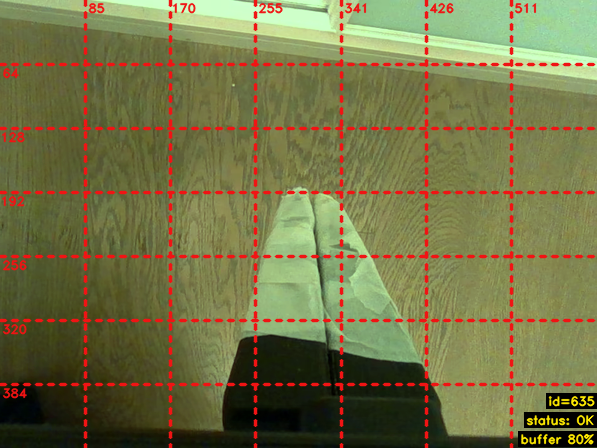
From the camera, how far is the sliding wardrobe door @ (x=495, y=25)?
0.399 meters
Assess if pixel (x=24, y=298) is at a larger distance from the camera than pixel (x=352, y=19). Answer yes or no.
yes
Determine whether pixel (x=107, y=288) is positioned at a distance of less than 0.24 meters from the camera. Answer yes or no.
no
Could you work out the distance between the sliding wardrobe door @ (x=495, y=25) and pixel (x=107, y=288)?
0.542 meters
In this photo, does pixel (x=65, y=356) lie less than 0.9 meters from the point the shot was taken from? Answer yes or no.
yes
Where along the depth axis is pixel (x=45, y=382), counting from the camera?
0.531 meters
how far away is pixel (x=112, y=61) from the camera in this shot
0.491 meters
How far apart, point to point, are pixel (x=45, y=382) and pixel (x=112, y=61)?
0.442 meters
